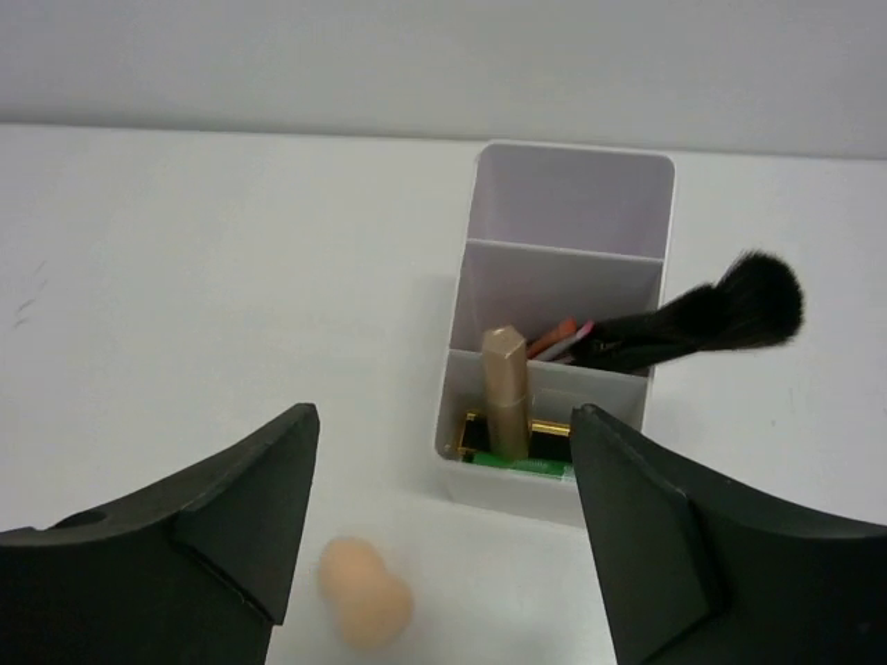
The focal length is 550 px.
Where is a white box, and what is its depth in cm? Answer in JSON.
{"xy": [571, 201], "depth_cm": 29.0}
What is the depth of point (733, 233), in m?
0.397
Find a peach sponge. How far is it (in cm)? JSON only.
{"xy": [363, 610], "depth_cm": 25.6}
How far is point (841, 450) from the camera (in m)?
0.305
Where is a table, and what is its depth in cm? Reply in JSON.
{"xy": [168, 277], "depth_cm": 42.5}
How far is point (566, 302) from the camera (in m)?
0.290
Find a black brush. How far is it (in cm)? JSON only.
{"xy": [749, 309], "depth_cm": 19.1}
